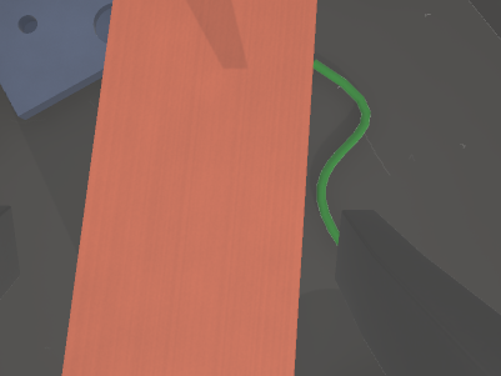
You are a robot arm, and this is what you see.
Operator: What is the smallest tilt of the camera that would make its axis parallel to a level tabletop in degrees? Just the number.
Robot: 84
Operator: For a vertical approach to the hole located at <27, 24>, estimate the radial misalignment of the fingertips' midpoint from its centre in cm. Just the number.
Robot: 17.9
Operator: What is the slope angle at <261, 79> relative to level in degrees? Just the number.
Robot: 0
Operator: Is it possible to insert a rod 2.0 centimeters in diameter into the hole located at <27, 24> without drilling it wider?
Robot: nope
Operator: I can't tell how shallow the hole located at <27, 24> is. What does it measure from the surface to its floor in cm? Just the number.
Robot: 0.9
